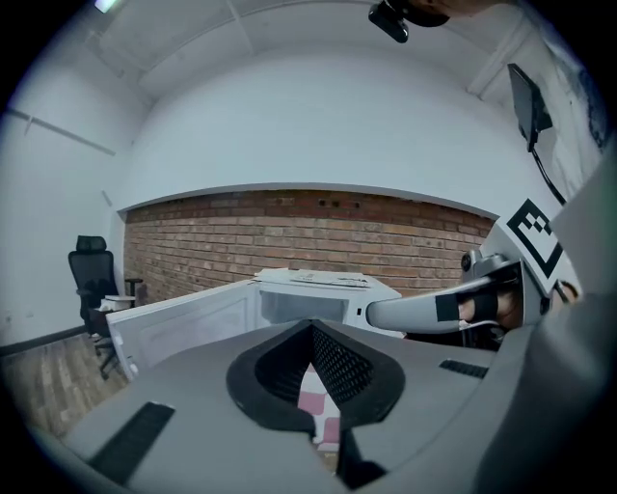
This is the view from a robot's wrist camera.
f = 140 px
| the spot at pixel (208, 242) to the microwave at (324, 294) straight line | 858 millimeters |
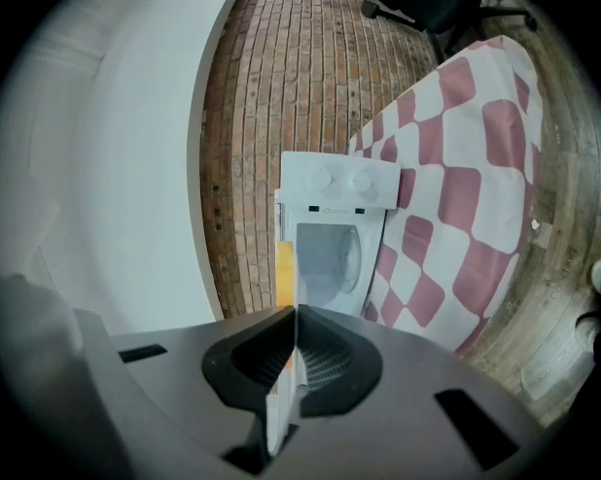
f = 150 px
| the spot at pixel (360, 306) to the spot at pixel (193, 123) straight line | 925 millimeters |
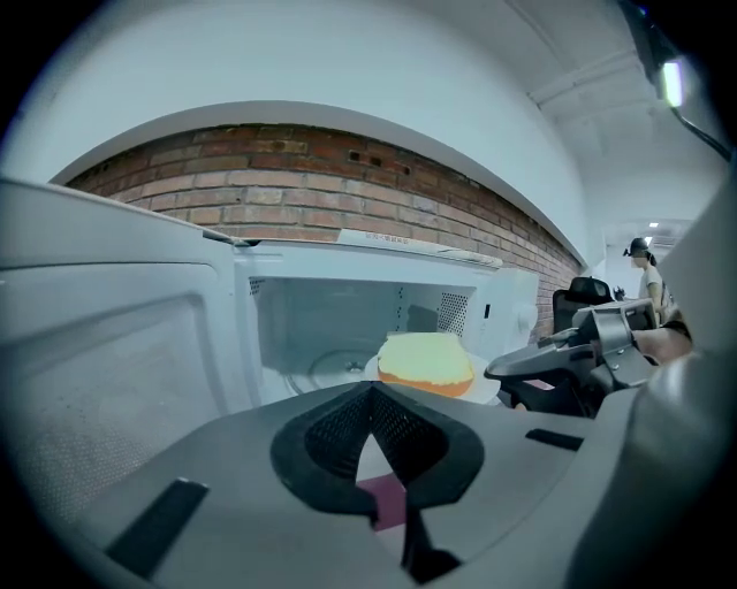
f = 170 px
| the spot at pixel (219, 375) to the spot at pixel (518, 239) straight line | 1277 millimeters |
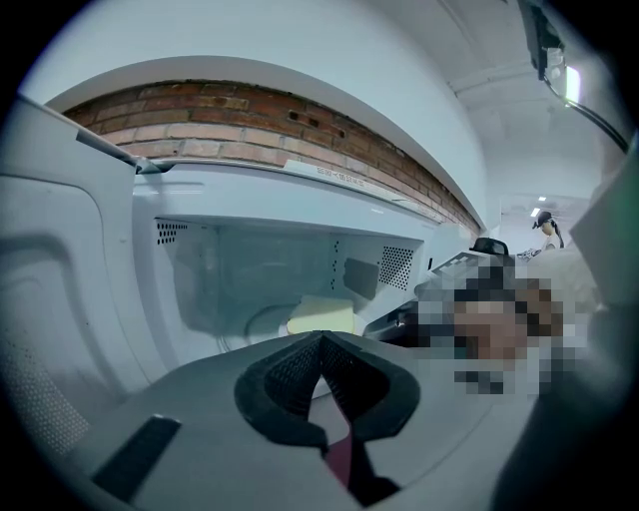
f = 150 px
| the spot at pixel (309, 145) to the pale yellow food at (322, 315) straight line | 520 millimeters |
